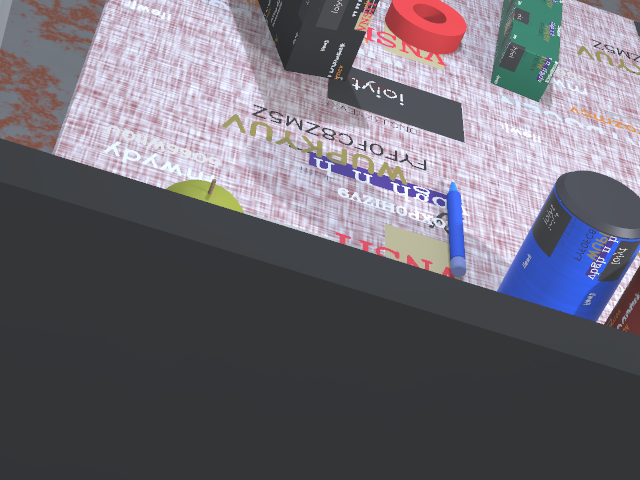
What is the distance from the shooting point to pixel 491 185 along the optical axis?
1.10 metres

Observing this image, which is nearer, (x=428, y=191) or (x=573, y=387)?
(x=573, y=387)

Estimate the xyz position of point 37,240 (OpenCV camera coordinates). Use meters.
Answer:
(-0.079, 0.000, 0.400)

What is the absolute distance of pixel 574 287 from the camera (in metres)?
0.89

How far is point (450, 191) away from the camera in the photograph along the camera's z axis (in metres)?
1.06

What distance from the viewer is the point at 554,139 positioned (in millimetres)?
1201

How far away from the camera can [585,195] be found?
34.84 inches

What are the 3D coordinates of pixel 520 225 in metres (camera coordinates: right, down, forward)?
(0.150, -0.011, 1.073)

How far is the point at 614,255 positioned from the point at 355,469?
466 mm

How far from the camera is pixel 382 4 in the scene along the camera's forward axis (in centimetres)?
129.2

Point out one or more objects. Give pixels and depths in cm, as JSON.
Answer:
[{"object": "pen", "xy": [456, 231], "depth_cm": 101.6}]

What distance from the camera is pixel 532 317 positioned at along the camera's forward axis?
1.397 feet

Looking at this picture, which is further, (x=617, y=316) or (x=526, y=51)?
(x=526, y=51)

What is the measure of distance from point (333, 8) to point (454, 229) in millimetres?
211

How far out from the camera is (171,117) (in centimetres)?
102.5

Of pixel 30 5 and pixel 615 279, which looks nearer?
pixel 615 279

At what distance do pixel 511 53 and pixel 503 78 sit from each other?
0.03 metres

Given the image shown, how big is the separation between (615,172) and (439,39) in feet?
0.63
